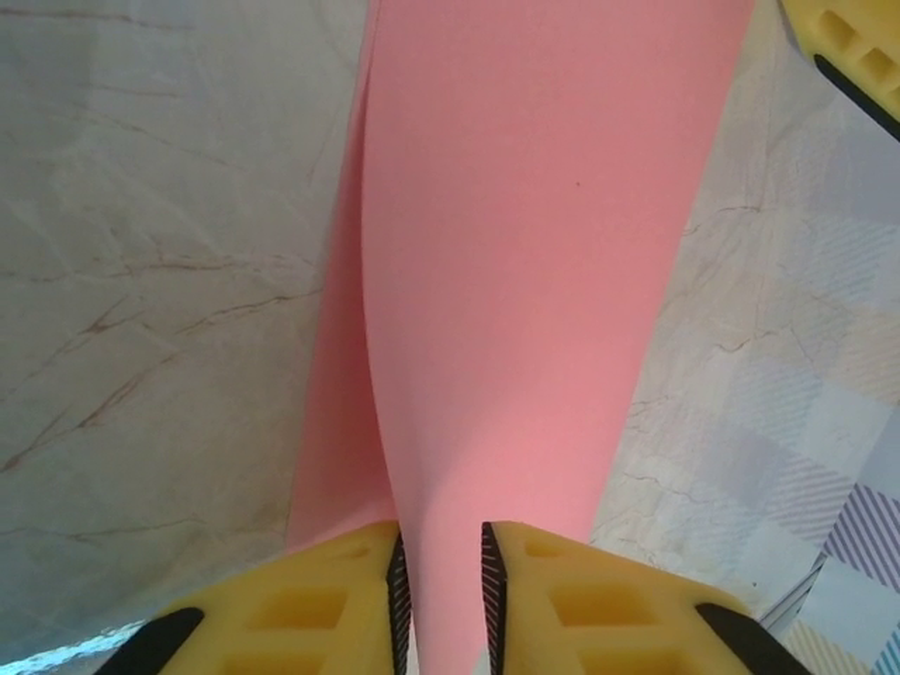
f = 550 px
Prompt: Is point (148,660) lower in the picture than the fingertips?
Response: yep

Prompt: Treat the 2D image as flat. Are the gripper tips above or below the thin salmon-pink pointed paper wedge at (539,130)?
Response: below

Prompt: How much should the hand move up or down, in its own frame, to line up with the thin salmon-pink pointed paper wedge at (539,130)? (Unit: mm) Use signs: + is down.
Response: -63

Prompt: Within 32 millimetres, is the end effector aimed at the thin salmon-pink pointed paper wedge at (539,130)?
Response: nope

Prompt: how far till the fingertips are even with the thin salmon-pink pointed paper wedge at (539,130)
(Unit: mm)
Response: 35

